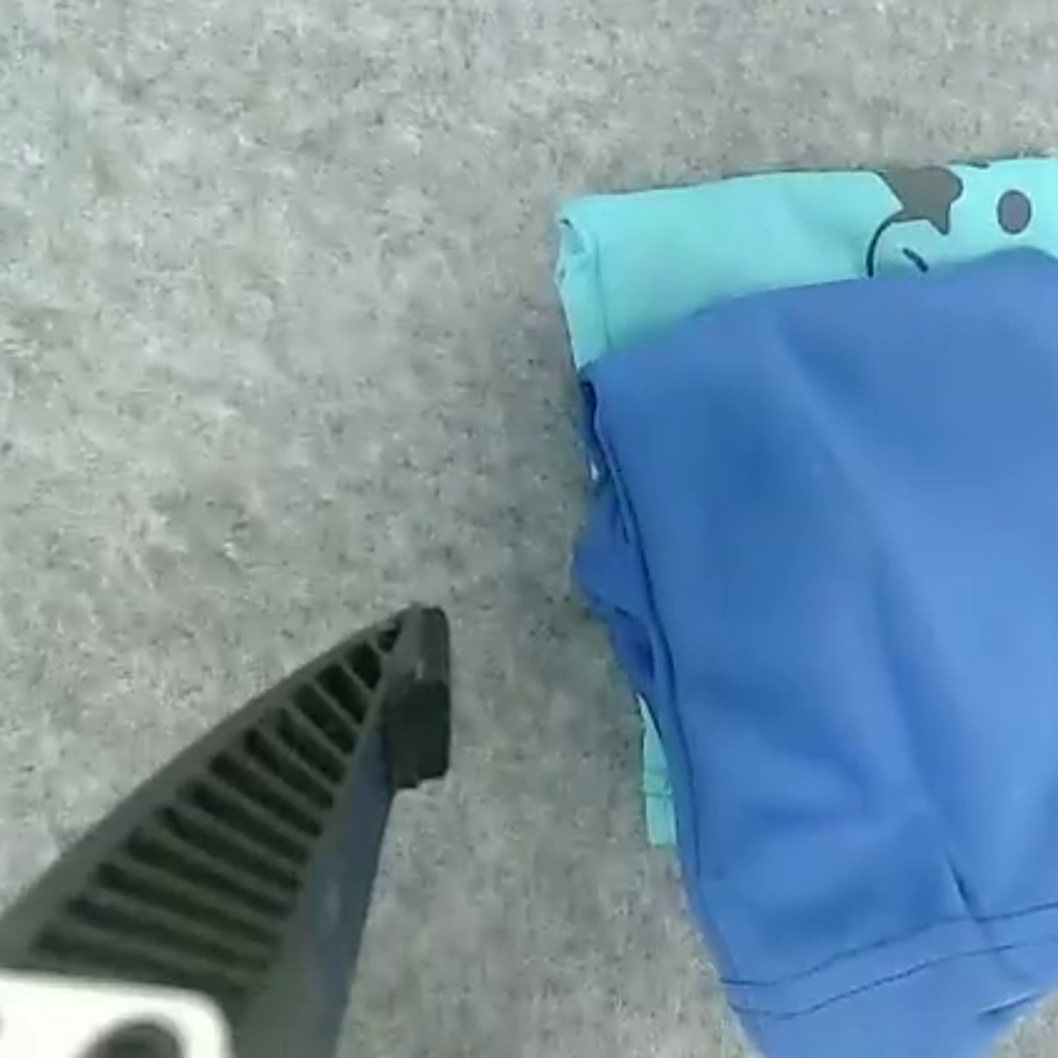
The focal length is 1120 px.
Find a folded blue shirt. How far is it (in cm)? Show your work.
Pixel: (912, 635)
Endpoints: (807, 290), (1048, 988)
Apparent span = √((1048 - 807)² + (988 - 290)²) = 738 px
Physical span ≈ 15.9 cm
Distance from the camera = focal length × physical span / apparent span = 1120 × 15.9 / 738 = 24.1 cm
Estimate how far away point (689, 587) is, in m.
0.218
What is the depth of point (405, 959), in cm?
26.3
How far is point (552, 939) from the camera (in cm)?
27.1
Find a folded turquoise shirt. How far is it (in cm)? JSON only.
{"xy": [762, 235], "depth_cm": 27.5}
